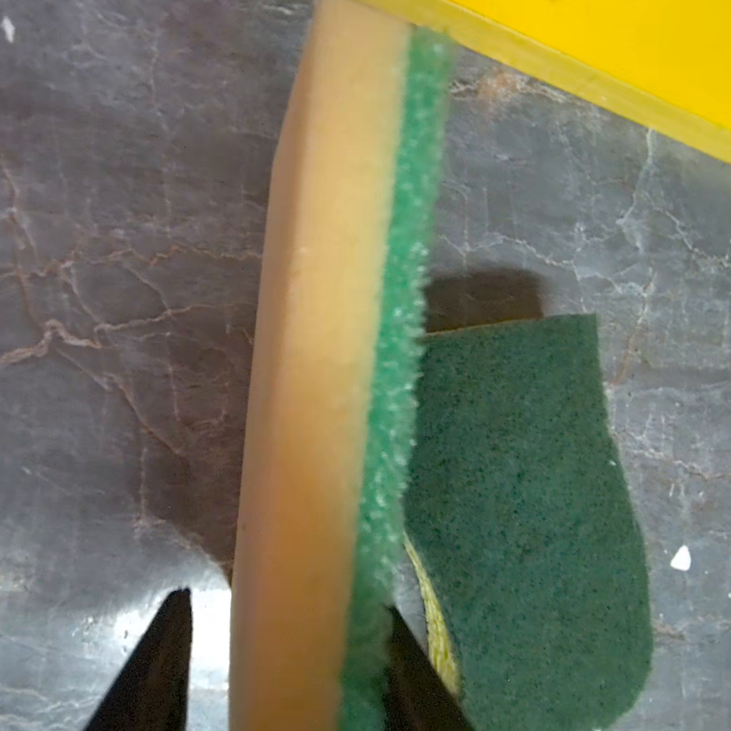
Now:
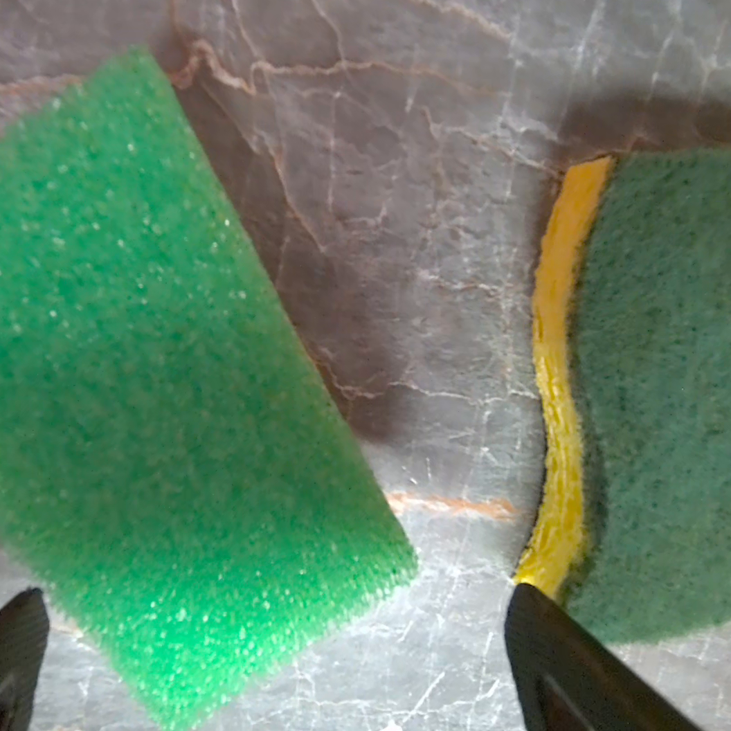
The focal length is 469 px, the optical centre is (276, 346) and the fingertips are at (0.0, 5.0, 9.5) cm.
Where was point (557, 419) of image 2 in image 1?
[413, 556]
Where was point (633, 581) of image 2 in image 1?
[501, 702]
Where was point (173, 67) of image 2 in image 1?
[31, 342]
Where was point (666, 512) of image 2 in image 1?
[510, 631]
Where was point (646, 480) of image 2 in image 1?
[482, 606]
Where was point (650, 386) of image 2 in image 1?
[459, 524]
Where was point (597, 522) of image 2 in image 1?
[457, 651]
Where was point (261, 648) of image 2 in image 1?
out of view
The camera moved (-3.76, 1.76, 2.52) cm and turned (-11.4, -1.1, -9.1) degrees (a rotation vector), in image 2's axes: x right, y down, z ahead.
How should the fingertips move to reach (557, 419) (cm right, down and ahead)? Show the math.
Match in image 1: (413, 556)
Lens distortion: small
Without the rotation = (413, 556) rotated by (11.4, 1.1, 9.1) degrees = (387, 471)
Parallax in x = 387 − 557 = -170 px
Pixels from centre = 387 − 276 = 111 px
Depth = (focal length × move right − pixels from centre × move ahead) ÷ parallax = (469 × (-3.76) − 111 × 2.52) ÷ (-170) = (-1763.44 − 279.72) ÷ (-170) = -2043.16 ÷ (-170) = 12.0 cm
Right of the camera = (x − centre x) × depth ÷ focal length = (557 − 276) × 12.0 ÷ 469 = 7.2 cm
Down from the camera = (y − centre y) × depth ÷ focal length = (419 − 346) × 12.0 ÷ 469 = 1.9 cm
Offset = (right, down, depth) − fingertips = (7.2, 1.9, 12.0) − (0.0, 5.0, 9.5) = (7.2, -3.1, 2.5) cm
Between the fingers? no
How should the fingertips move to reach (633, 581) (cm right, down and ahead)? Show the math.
Match in image 1: (501, 702)
Lens distortion: small
Without the rotation = (501, 702) rotated by (11.4, 1.1, 9.1) degrees = (438, 602)
Parallax in x = 438 − 633 = -195 px
Pixels from centre = 438 − 276 = 162 px
Depth = (focal length × move right − pixels from centre × move ahead) ÷ parallax = (469 × (-3.76) − 162 × 2.52) ÷ (-195) = (-1763.44 − 408.24) ÷ (-195) = -2171.68 ÷ (-195) = 11.1 cm
Right of the camera ≈ 8.5 cm
Down from the camera ≈ 5.2 cm
Offset = (right, down, depth) − fingertips = (8.5, 5.2, 11.1) − (0.0, 5.0, 9.5) = (8.5, 0.2, 1.6) cm
Between the fingers? no
